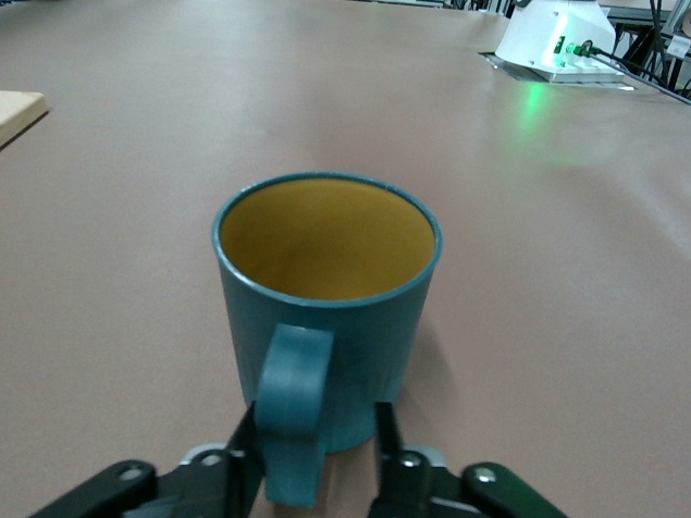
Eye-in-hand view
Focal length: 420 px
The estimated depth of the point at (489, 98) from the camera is 619 mm.
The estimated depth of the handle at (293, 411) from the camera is 109 mm.
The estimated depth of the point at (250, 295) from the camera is 126 mm.
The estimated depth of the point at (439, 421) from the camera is 197 mm.
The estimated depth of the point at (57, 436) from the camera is 178 mm.
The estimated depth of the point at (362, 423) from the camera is 168 mm.
